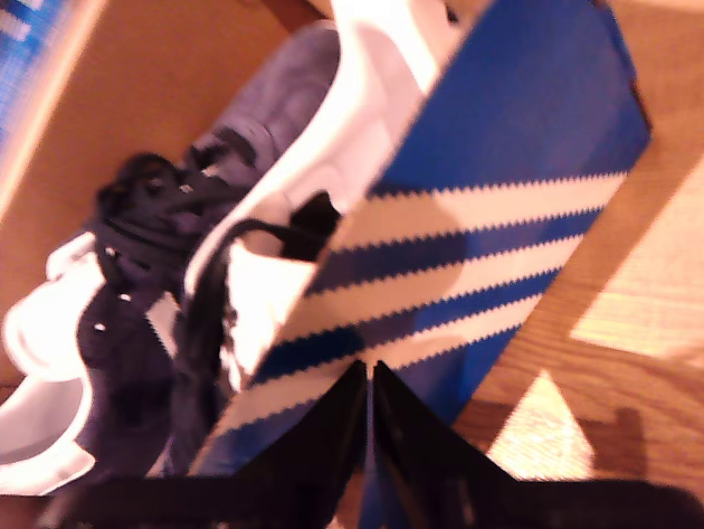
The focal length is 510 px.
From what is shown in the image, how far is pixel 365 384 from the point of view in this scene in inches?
4.55

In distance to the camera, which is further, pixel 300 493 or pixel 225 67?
pixel 225 67

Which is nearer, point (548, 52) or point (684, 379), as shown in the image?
point (548, 52)

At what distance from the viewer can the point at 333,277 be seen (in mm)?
112

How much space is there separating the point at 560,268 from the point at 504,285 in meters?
0.035

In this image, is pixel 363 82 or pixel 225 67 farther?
pixel 225 67

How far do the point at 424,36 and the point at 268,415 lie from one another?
10.3cm

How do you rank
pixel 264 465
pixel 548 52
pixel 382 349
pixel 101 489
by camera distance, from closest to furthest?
pixel 101 489 < pixel 264 465 < pixel 548 52 < pixel 382 349

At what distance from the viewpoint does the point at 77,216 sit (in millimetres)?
251

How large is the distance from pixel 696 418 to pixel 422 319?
0.301ft

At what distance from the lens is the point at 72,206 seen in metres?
0.248

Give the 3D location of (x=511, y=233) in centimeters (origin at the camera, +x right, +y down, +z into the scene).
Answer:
(4.7, -0.9, 15.0)

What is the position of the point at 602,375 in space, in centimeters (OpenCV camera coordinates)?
(8.6, 3.8, 17.3)

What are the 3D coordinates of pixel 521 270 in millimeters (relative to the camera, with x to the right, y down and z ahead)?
(56, 2, 167)

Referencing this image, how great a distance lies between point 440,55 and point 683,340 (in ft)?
0.386

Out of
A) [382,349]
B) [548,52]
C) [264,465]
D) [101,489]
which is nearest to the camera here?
[101,489]

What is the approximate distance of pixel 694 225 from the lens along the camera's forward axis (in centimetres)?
16.6

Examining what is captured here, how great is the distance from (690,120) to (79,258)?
23.3cm

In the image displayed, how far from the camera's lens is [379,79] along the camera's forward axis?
0.156 metres

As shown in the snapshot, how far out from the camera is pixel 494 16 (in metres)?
0.100

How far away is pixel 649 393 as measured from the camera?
164 mm

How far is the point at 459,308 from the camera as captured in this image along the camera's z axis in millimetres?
155
